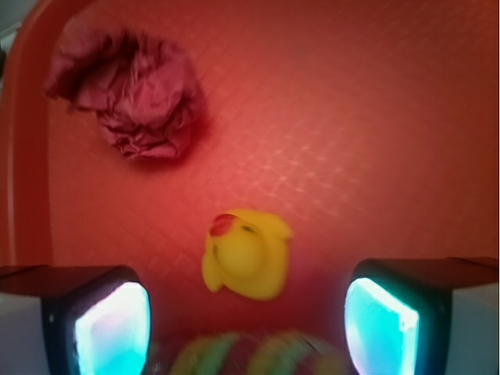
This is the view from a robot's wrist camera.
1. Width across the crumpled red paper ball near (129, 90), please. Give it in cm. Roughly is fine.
5 centimetres
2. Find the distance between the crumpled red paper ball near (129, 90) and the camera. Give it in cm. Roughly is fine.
9 centimetres
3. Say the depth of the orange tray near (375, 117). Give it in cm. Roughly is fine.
11 centimetres
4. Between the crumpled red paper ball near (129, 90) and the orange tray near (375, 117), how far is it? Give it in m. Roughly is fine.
0.10 metres
